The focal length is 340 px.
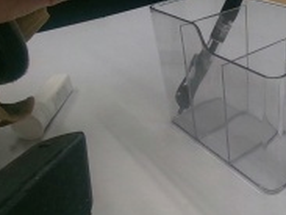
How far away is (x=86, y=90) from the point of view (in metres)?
0.390

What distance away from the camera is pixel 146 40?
1.624 ft

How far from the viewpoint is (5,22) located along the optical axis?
25.9 centimetres

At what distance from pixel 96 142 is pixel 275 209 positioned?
0.163m

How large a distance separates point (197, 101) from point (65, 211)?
0.178 metres

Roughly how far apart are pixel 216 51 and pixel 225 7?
1.29 inches

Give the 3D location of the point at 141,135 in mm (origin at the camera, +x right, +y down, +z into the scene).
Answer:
(0, 24, 298)

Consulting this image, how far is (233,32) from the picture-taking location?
25.0 centimetres

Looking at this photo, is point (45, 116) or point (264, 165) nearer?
point (264, 165)

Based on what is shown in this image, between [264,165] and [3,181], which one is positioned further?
[264,165]

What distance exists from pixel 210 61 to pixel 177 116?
8.8 centimetres

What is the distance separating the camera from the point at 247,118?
0.651ft

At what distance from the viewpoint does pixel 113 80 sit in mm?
400

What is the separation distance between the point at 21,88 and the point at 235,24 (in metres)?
0.270

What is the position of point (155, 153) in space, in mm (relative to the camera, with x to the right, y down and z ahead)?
(11, 36, 274)

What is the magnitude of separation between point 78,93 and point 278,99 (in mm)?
256

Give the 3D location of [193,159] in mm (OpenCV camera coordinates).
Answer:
(39, 40, 259)

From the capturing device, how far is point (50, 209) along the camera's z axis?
0.074m

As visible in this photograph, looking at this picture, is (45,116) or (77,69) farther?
(77,69)

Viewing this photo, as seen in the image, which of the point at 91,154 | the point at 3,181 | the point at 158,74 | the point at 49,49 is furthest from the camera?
the point at 49,49

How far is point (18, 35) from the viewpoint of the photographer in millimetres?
271

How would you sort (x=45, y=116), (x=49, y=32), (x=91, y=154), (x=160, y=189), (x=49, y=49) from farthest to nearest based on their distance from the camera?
(x=49, y=32)
(x=49, y=49)
(x=45, y=116)
(x=91, y=154)
(x=160, y=189)

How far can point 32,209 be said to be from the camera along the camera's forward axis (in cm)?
6.9
